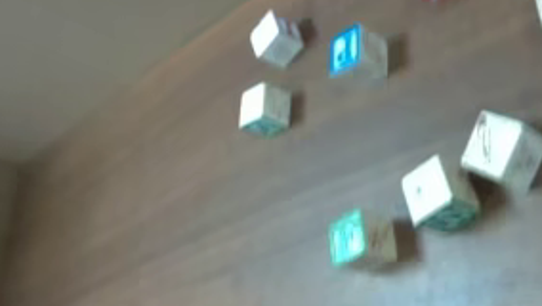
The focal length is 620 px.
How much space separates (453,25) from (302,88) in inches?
6.02

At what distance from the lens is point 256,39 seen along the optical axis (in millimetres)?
542

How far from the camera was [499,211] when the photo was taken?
0.333 meters

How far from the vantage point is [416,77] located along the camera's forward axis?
1.369 ft

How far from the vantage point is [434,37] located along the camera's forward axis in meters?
0.415

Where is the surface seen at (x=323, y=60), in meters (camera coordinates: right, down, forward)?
(0.044, -0.075, 0.509)

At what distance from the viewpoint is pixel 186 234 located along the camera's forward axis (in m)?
0.602

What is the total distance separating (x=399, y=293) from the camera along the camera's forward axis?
0.374m

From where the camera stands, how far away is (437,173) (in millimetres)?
338

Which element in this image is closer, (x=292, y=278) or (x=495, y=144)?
(x=495, y=144)

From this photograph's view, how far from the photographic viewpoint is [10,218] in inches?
41.55

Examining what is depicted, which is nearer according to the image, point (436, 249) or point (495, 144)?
point (495, 144)

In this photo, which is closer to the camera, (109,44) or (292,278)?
(292,278)

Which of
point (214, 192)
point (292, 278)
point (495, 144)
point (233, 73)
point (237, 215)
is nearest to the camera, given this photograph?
point (495, 144)

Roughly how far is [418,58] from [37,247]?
2.234ft

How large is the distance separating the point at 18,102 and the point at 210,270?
0.461 metres

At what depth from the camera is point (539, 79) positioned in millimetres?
337

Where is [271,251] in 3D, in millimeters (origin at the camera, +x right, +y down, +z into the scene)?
(2, 77, 488)

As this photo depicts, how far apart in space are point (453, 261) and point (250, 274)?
0.199m

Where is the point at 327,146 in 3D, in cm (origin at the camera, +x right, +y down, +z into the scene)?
(4.4, -0.5, 47.2)

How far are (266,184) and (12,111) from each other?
1.719 ft

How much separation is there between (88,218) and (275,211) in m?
0.379

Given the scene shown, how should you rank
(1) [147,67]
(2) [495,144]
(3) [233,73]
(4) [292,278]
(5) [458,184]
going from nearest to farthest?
(2) [495,144], (5) [458,184], (4) [292,278], (3) [233,73], (1) [147,67]
